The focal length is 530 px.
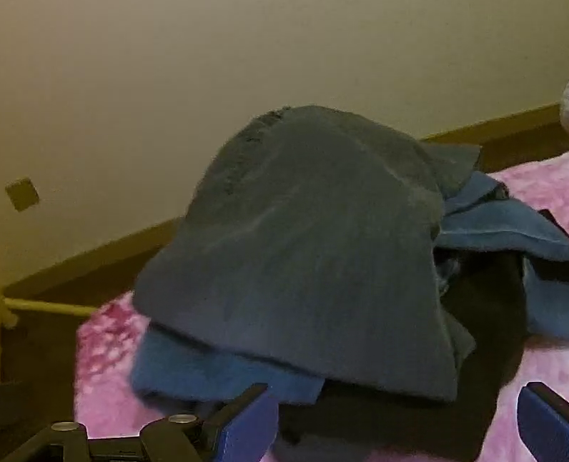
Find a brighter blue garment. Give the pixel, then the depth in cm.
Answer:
(545,263), 50.2 cm

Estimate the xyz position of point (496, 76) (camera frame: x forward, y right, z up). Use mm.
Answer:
(1583, 667, 515)

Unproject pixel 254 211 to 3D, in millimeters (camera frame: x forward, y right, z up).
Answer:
(461, -26, 17)

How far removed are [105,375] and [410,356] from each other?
0.399m

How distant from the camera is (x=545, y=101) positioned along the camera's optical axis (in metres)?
1.672

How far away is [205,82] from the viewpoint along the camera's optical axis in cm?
143.2

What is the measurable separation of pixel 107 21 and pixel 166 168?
0.475m

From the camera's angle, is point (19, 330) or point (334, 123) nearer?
point (334, 123)

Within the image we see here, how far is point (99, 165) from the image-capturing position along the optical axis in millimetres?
1498

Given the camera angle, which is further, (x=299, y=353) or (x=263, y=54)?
(x=263, y=54)

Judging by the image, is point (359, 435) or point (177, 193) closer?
point (359, 435)

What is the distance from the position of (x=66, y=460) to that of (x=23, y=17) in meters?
1.435

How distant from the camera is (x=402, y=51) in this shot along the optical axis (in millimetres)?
1486

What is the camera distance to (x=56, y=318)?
5.046 feet

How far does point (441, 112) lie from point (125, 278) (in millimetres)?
1125

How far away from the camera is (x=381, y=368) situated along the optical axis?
0.379 meters

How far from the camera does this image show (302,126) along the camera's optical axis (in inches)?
21.24

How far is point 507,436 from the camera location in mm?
441
